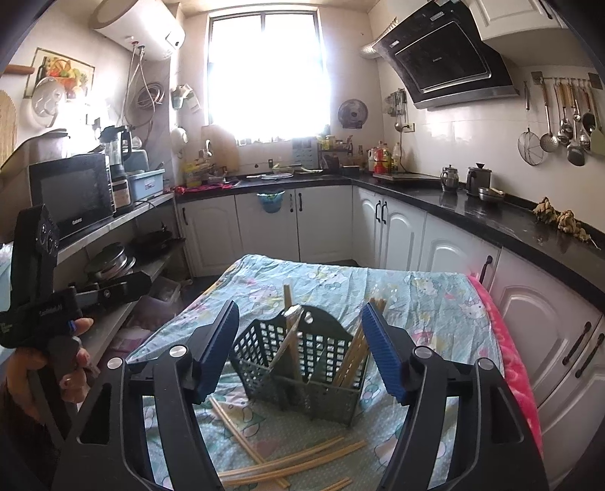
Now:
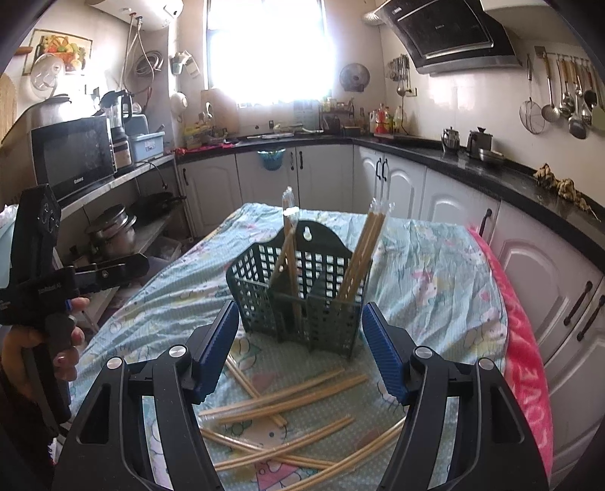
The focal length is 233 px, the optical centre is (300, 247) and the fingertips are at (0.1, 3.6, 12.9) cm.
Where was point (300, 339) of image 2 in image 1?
[302, 409]
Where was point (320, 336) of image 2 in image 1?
[321, 408]
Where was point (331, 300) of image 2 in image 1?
[331, 385]
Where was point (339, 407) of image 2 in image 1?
[338, 471]
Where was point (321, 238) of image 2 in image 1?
[321, 322]
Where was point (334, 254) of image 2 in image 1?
[335, 336]
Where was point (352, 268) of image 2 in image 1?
[352, 352]
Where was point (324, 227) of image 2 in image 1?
[324, 313]
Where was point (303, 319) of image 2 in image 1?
[305, 395]
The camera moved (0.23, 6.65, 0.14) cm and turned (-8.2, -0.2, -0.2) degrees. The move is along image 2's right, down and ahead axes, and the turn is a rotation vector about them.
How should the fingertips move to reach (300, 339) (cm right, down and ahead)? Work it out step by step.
In image 1: (302, 409)
Lens distortion: too large to triangulate
Depth ≈ 31.1 cm
Right of the camera ≈ 0.0 cm
Down from the camera ≈ 13.0 cm
Offset = (right, down, depth) - fingertips = (0.0, 13.0, 31.1) - (0.1, 3.6, 12.9) = (-0.1, 9.4, 18.2) cm
If I closed now, would that point be between the fingertips? no
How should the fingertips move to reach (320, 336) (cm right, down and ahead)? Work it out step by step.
In image 1: (321, 408)
Lens distortion: too large to triangulate
Depth ≈ 28.8 cm
Right of the camera ≈ 2.6 cm
Down from the camera ≈ 11.6 cm
Offset = (right, down, depth) - fingertips = (2.6, 11.6, 28.8) - (0.1, 3.6, 12.9) = (2.5, 8.0, 15.9) cm
If I closed now, would that point be between the fingertips? no
